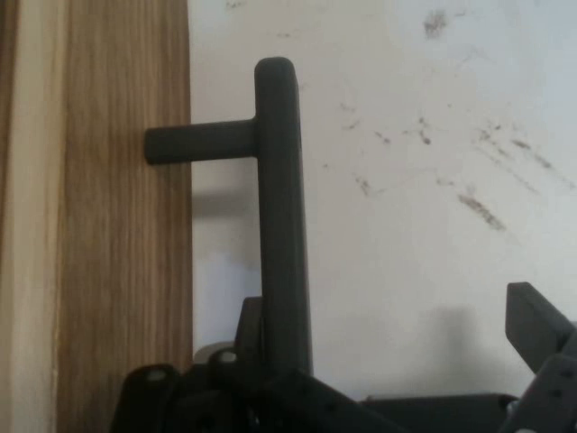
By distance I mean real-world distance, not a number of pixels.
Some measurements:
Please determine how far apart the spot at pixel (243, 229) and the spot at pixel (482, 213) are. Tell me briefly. I get 106 mm.
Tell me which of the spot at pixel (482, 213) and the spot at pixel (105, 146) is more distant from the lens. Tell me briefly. The spot at pixel (482, 213), by depth.
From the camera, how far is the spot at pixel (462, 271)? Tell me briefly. The spot at pixel (462, 271) sits about 234 mm away.
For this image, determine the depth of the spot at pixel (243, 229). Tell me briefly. Approximately 251 mm.
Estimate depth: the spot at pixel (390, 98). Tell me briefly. 255 mm, roughly.
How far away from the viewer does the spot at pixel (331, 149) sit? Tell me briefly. About 253 mm.
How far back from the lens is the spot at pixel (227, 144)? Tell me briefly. It's about 194 mm away.
